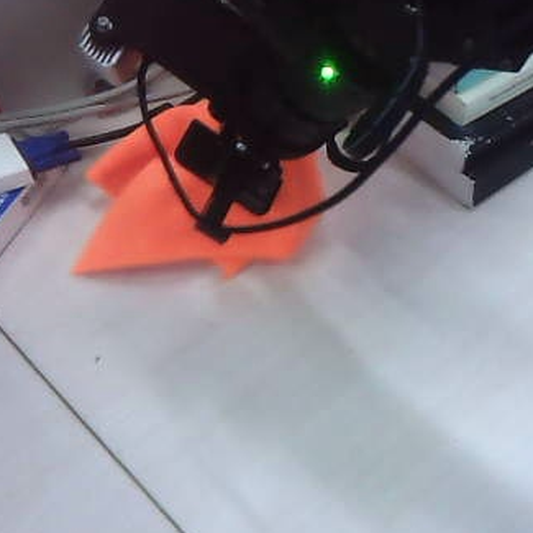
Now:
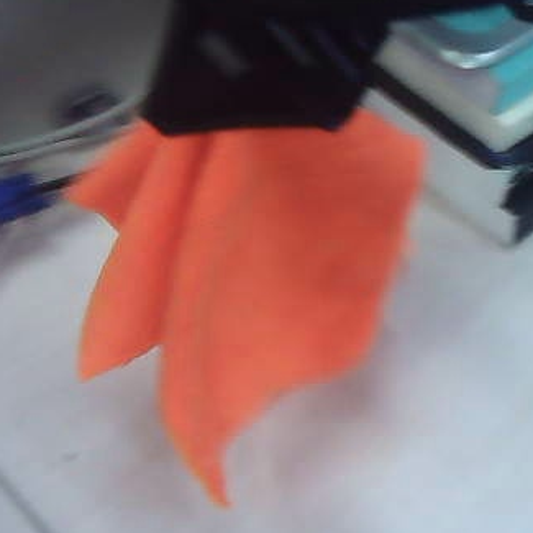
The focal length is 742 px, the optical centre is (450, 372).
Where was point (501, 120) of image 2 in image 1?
[463, 98]
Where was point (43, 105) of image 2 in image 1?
[73, 77]
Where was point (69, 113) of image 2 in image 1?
[95, 85]
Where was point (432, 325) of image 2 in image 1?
[400, 268]
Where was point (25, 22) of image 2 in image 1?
[67, 4]
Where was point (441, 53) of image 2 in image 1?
hidden
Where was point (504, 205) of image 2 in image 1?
[464, 171]
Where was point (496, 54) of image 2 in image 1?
hidden
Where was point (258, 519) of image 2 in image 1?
[250, 411]
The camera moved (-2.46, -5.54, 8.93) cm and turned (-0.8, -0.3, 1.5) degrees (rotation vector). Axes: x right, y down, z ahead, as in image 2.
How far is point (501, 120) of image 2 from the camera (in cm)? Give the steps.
In image 1: (463, 98)
Lens distortion: small
With the camera's turn undone = (463, 98) rotated by (0.8, 0.3, -1.5) degrees = (460, 86)
Parallax in x = 460 − 501 = -41 px
Pixels from centre = 460 − 450 = 10 px
Depth = (focal length × move right − pixels from centre × move ahead) / parallax = (742 × (-2.46) − 10 × 8.93) / (-41) = (-1825.32 − 89.3) / (-41) = -1914.62 / (-41) = 46.7 cm
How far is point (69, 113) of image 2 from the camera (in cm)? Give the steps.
In image 1: (95, 85)
Lens distortion: small
With the camera's turn undone = (95, 85) rotated by (0.8, 0.3, -1.5) degrees = (90, 83)
Parallax in y = 83 − 113 = -30 px
Pixels from centre = 83 − 372 = -289 px
Depth = (focal length × move down − pixels from centre × move ahead) / parallax = (742 × (-5.54) − (-289) × 8.93) / (-30) = (-4110.68 − (-2580.77)) / (-30) = -1529.91 / (-30) = 51.0 cm
